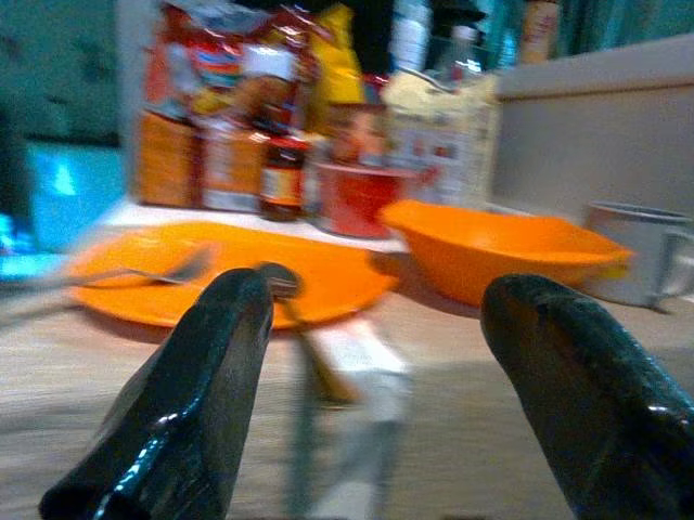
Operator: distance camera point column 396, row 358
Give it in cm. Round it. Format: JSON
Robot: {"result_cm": 26}
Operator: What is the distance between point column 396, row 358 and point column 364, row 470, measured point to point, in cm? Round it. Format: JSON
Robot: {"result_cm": 8}
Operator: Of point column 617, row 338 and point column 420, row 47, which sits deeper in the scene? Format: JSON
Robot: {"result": "point column 420, row 47"}
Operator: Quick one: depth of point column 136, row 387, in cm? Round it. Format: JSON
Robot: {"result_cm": 6}
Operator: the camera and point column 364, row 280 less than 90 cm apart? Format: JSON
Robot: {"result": true}
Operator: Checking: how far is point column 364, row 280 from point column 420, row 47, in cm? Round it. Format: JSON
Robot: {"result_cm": 62}
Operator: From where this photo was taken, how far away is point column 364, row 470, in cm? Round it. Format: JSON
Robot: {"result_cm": 27}
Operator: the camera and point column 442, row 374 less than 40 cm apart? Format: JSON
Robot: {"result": true}
